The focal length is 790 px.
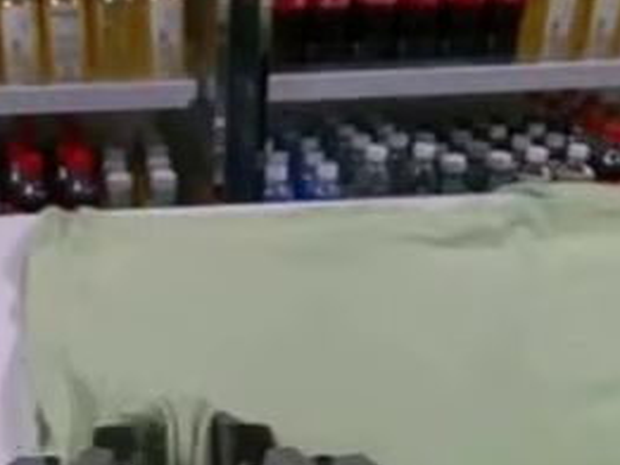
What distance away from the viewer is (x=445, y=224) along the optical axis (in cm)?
50.7

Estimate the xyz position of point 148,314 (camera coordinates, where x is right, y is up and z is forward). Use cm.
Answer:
(-7.8, -4.0, 37.2)

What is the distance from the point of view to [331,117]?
149.8cm

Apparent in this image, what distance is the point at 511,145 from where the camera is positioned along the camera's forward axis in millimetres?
1497

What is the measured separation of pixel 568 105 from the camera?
1596 millimetres

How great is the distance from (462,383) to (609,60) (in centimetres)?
117.7

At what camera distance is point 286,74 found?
3.980 feet

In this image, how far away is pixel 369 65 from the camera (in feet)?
4.178

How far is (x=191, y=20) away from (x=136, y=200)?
30.0 centimetres

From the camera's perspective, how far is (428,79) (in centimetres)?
128.7

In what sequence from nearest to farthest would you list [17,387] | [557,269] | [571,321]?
[17,387] → [571,321] → [557,269]

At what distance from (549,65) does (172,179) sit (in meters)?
0.625

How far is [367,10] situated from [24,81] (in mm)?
534

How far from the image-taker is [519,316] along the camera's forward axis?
393 mm

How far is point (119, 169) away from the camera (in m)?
1.246

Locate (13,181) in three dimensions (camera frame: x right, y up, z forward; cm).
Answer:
(-46.4, 8.1, 116.9)

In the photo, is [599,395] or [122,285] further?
[122,285]

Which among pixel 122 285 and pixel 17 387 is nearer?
pixel 17 387

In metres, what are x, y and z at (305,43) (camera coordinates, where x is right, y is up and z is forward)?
(-0.014, 0.291, 1.246)

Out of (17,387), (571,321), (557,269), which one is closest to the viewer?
(17,387)

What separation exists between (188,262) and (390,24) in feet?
3.088

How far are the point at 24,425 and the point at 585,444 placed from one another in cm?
20.9

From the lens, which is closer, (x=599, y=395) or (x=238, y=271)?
(x=599, y=395)
